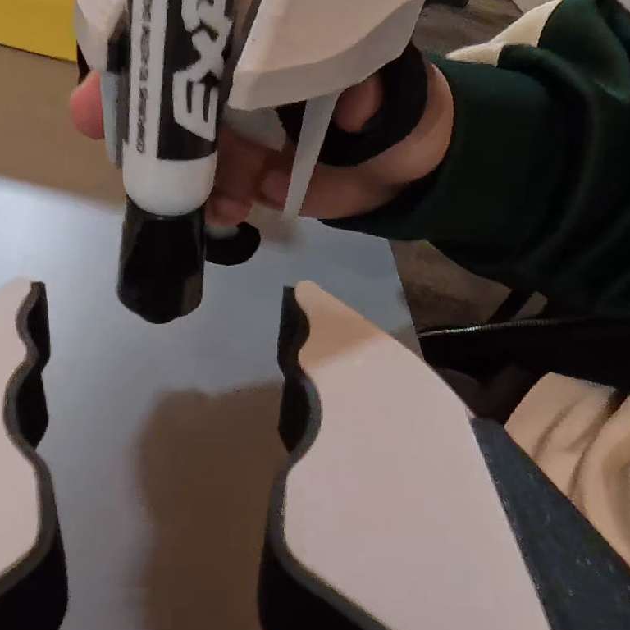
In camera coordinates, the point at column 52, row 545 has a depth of 6.8 cm.
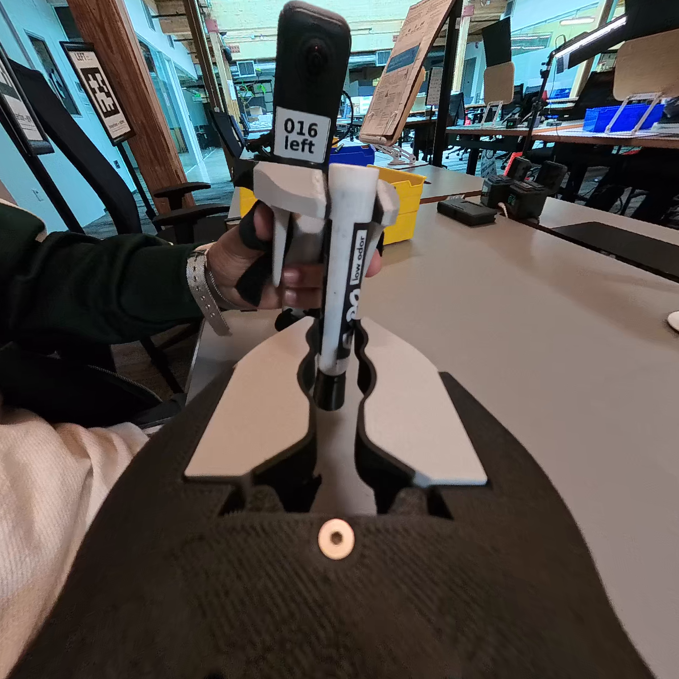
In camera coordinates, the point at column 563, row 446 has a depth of 20.8 cm.
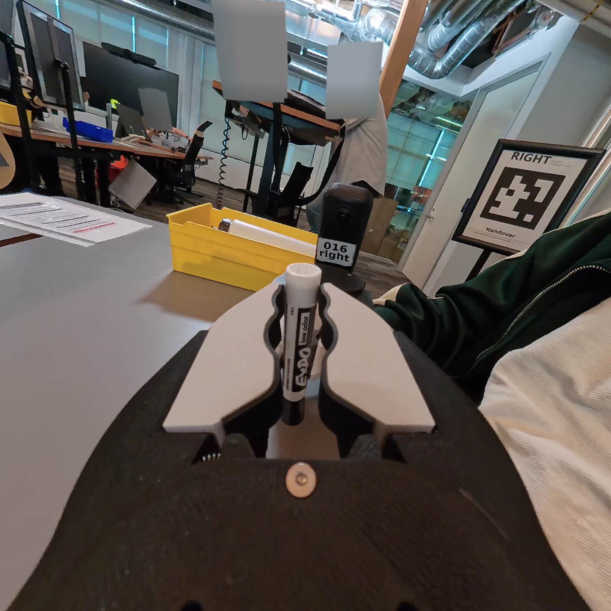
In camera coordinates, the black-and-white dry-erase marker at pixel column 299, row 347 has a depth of 14.7 cm.
